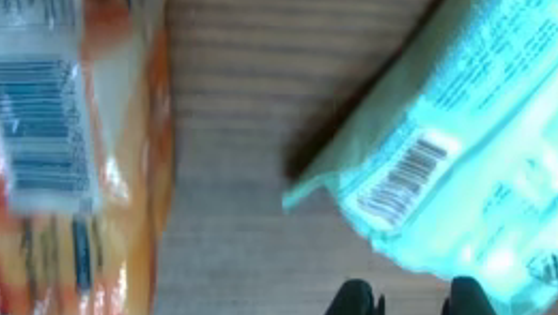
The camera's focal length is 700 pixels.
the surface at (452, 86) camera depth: 15.5 cm
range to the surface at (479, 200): 17.0 cm
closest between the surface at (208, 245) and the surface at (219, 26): The surface at (219, 26)
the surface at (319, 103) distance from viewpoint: 17.9 cm
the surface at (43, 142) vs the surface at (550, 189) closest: The surface at (43, 142)
